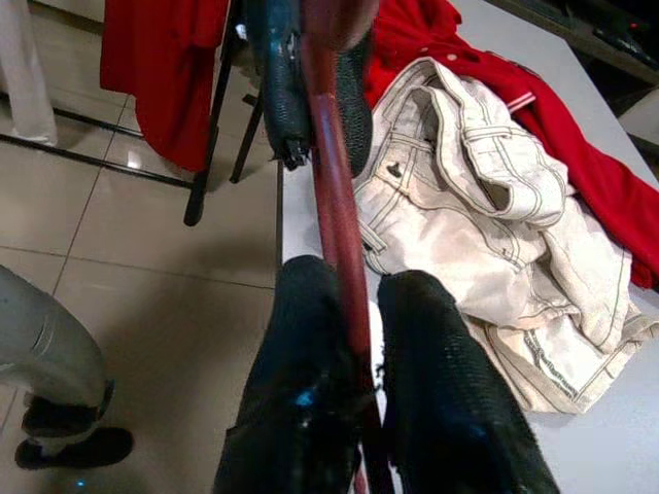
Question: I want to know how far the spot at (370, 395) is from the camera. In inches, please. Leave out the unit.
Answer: 2.8

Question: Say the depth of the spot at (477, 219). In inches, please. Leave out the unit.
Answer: 14.5

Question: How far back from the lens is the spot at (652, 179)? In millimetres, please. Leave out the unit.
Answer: 699

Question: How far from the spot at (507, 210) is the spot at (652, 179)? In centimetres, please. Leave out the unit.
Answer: 54.9

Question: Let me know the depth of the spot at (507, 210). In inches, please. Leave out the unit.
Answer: 13.2

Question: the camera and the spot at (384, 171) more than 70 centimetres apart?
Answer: nope

